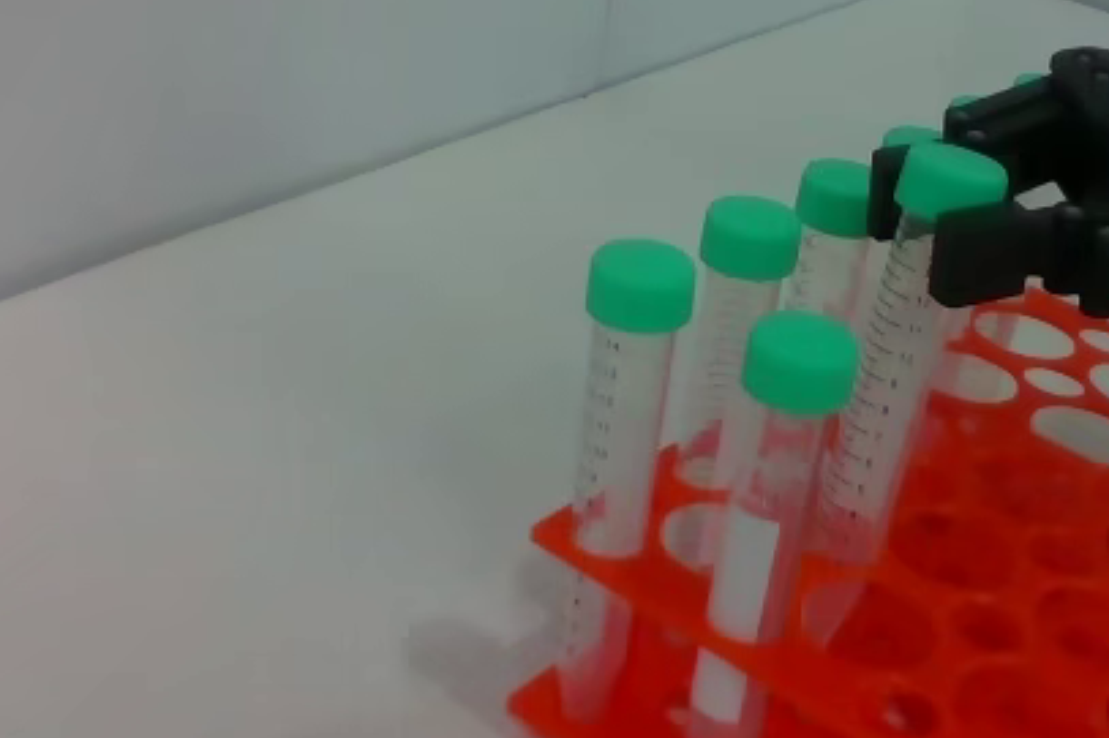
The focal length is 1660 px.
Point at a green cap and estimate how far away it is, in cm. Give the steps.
Position in the image: (638, 279)
Edge pixels: (589, 287), (693, 287)
Size in pixels = 693 - 589 = 104 px
Real size ≈ 1.9 cm
Distance from the camera = focal length × real size / size in pixels = 1660 × 1.9 / 104 = 30.3 cm
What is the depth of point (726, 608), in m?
0.32
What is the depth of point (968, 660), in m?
0.33
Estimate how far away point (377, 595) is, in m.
0.39
